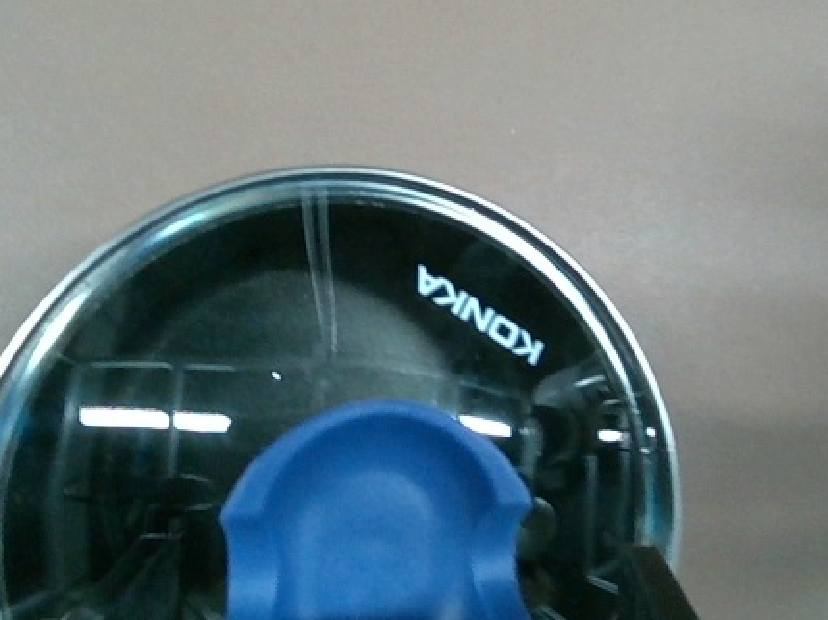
**Question:** In this image, how far are the gripper's fingertips from the blue knob at pixel column 378, row 574?
**Answer:** ~3.5 cm

